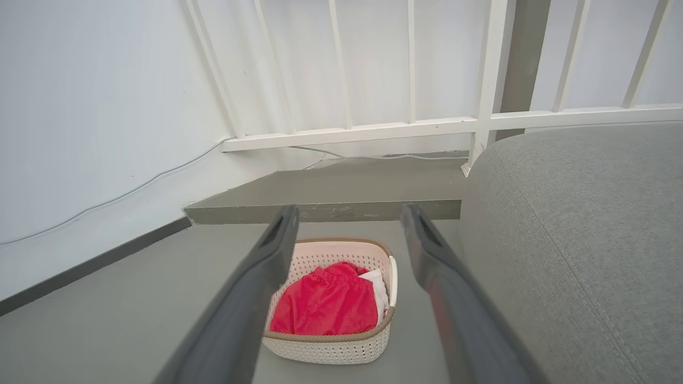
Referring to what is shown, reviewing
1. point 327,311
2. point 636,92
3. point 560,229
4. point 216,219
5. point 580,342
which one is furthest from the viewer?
point 216,219

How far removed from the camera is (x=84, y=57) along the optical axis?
2.119ft

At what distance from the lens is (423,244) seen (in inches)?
3.33

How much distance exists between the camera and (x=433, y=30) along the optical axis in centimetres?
80.8

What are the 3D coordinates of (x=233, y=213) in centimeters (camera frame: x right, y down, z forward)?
(-38.6, 8.2, 92.3)

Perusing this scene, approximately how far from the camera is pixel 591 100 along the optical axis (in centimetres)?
72.6

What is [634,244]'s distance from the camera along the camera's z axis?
235mm

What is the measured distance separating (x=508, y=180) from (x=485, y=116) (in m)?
0.442

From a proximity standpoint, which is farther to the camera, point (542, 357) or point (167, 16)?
point (167, 16)

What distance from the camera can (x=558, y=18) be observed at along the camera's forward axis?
2.462 feet

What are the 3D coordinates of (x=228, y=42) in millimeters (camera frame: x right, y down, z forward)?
(-368, -471, 823)

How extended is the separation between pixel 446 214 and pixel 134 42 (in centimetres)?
101.6

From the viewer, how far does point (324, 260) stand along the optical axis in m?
0.634

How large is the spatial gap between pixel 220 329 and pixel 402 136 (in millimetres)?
816

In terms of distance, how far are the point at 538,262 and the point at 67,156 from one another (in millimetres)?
1093

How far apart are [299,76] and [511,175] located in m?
0.818

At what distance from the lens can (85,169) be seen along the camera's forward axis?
739 mm

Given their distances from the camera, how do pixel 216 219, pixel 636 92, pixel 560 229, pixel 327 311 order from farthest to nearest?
pixel 216 219, pixel 636 92, pixel 327 311, pixel 560 229

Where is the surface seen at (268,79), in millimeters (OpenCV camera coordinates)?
(-270, -398, 936)

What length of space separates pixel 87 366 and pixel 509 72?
4.753 ft

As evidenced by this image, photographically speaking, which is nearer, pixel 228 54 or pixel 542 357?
pixel 542 357

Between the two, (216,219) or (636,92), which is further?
(216,219)

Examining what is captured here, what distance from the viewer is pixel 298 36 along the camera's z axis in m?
0.897
